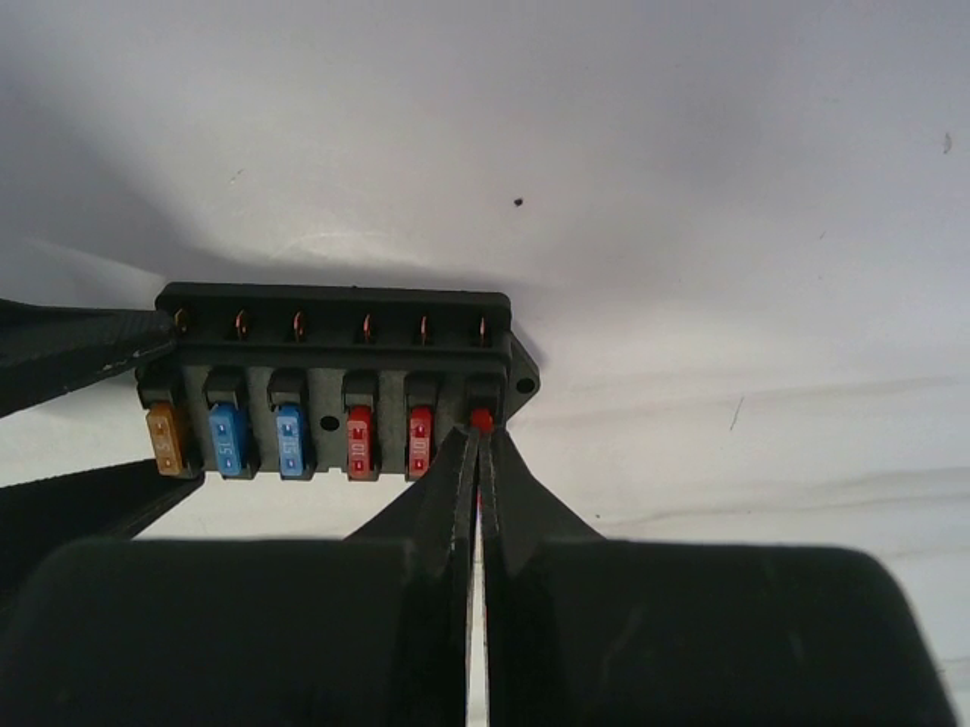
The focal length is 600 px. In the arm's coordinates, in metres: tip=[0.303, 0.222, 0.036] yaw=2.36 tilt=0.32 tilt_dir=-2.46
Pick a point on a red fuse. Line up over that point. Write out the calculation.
Red fuse: pixel (358, 420)
Spot straight below the gripper: (466, 363)
Error right in the image ~ -0.025 m
Error up in the image ~ 0.010 m, ignoring height (the point only appears below the landing spot because of the viewpoint)
Image right, in the arm's axes = (cos(yaw), sin(yaw)) = (cos(2.36), sin(2.36)) = (-0.710, 0.704)
Image up, in the arm's axes = (-sin(yaw), cos(yaw)) = (-0.704, -0.710)
Move = error right * image right + error up * image up = -0.025 * (-0.710, 0.704) + 0.010 * (-0.704, -0.710) = (0.011, -0.025) m
New position = tip + move = (0.303, 0.222) + (0.011, -0.025) = (0.314, 0.197) m
Length of the move = sqrt(0.011**2 + (-0.025)**2) = 0.027 m
Lined up already (within 0.02 m)? 0.027 >= 0.02, so no
